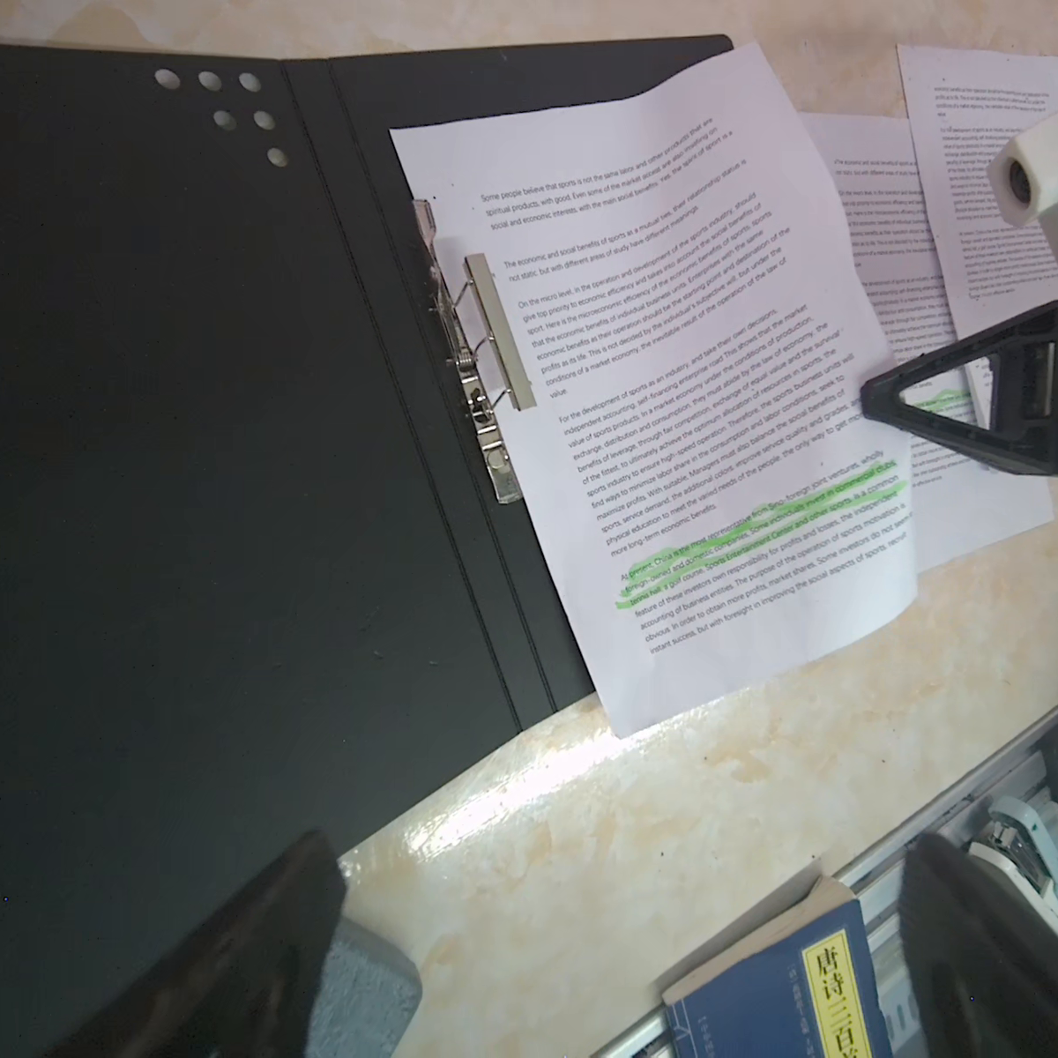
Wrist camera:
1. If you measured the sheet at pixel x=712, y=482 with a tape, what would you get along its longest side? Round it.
Somewhere around 31 centimeters.
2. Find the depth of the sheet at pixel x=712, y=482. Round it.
Somewhere near 33 centimeters.
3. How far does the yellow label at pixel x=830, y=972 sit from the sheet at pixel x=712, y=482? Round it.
Looks like 28 centimeters.
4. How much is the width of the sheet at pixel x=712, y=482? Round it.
Roughly 20 centimeters.
